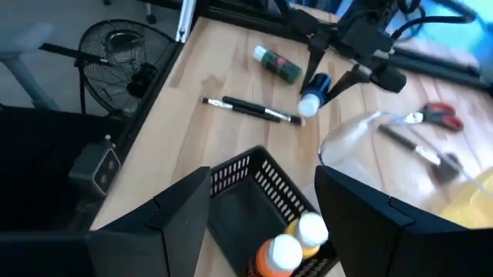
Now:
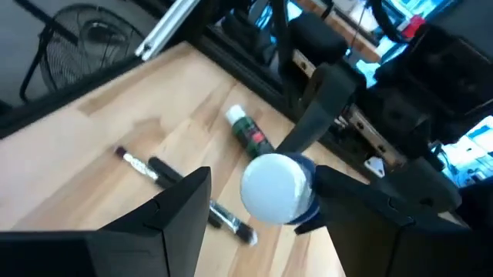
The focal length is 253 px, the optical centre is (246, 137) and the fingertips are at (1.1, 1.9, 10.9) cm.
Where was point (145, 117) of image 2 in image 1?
[205, 77]
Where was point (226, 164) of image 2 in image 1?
[267, 86]
